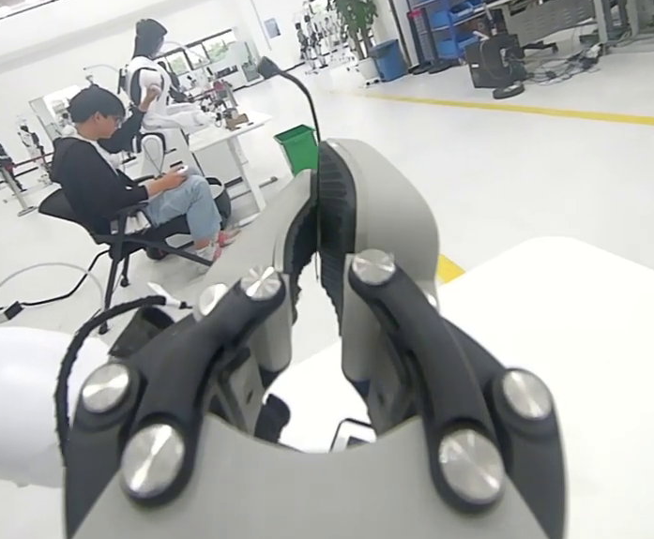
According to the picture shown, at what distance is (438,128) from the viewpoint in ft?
10.237

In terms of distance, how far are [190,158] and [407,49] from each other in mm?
3235

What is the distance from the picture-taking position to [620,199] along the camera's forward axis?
1.737 m

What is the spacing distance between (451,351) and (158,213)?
2.248 m

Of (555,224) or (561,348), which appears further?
(555,224)

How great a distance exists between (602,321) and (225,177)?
3058 mm

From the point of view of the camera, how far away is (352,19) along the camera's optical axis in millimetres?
4879

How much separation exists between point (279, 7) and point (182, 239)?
5.256 meters

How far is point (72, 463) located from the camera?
2.77 inches

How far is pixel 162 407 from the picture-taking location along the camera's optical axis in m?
0.071

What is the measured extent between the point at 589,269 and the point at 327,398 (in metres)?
0.356

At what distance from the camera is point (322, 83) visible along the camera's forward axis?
5.941 meters

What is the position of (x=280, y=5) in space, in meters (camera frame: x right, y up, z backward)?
(-0.776, 4.301, -5.969)

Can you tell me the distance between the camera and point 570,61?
322.0 cm

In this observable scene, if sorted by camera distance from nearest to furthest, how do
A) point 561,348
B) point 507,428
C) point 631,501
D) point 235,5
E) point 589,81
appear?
point 507,428 → point 631,501 → point 561,348 → point 589,81 → point 235,5

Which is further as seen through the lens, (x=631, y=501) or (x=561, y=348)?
(x=561, y=348)

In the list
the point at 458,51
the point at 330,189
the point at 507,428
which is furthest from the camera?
the point at 458,51

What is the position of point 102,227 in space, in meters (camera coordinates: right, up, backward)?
(-1.121, 0.224, -2.052)

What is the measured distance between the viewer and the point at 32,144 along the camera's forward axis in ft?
18.621

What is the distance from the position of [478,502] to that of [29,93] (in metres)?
7.789

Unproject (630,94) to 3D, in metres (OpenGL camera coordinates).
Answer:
(1.877, 1.093, -2.448)

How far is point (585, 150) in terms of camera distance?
2.131m

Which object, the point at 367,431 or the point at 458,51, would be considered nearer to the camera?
the point at 367,431
